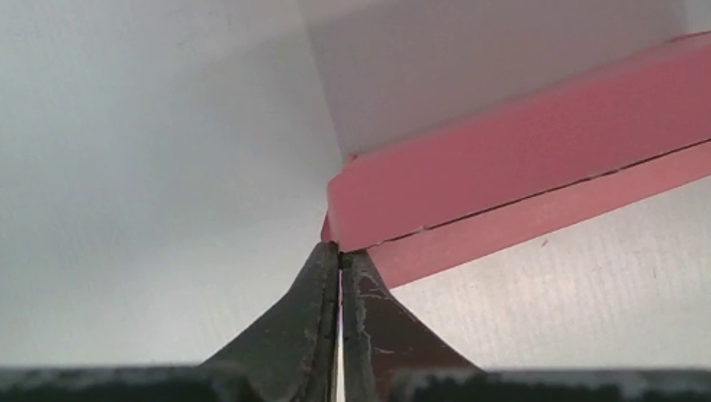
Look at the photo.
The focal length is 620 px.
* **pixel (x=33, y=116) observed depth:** 235 mm
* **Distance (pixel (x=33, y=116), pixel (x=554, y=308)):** 213 mm
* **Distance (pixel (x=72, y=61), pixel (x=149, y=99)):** 32 mm
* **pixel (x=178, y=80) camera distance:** 230 mm
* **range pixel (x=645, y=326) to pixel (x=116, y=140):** 214 mm
